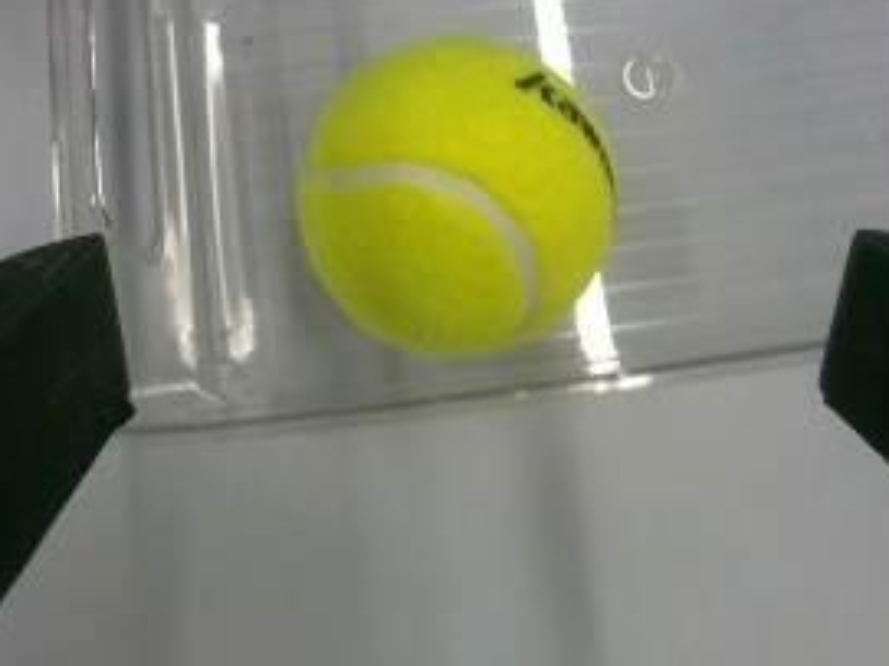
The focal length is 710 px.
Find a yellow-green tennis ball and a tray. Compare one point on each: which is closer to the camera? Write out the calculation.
Yellow-green tennis ball: pixel (454, 182), depth ≈ 12.2 cm
Tray: pixel (811, 34), depth ≈ 20.2 cm
Depths: 12.2 < 20.2
Answer: yellow-green tennis ball
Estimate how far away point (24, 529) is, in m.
0.065
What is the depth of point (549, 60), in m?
0.202
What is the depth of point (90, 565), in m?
0.181
